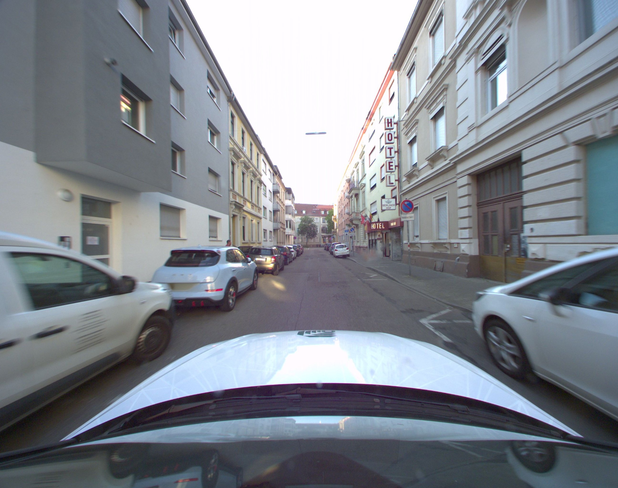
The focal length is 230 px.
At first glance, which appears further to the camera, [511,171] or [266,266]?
[266,266]

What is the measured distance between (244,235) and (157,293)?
56.7 feet

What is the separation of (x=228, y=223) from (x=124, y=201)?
851cm

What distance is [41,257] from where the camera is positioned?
1.92 metres

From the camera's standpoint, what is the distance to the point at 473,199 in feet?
28.8

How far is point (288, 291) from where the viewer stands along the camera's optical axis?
7.64 m

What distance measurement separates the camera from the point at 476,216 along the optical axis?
8.75 m

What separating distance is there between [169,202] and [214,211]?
13.9 feet

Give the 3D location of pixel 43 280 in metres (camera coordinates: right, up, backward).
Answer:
(-2.23, -0.31, -1.91)

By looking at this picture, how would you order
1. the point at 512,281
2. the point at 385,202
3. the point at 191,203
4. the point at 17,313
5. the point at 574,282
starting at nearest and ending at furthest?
the point at 17,313
the point at 574,282
the point at 512,281
the point at 191,203
the point at 385,202

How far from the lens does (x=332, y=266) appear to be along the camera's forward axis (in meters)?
15.6

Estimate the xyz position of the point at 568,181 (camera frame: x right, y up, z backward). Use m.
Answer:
(5.90, 1.39, -5.35)

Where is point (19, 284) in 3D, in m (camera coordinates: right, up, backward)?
(-2.28, -0.32, -1.79)

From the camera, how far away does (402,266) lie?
42.0 feet

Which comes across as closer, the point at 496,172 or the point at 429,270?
the point at 496,172

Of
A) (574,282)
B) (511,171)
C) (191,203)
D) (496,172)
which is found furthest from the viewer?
(191,203)

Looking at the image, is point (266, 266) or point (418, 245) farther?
point (418, 245)

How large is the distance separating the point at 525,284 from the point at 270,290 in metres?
6.72

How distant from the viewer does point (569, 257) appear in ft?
6.97

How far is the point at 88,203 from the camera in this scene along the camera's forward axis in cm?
616

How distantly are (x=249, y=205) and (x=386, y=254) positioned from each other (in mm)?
13139

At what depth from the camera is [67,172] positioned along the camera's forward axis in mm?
5447

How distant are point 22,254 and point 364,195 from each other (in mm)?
28171
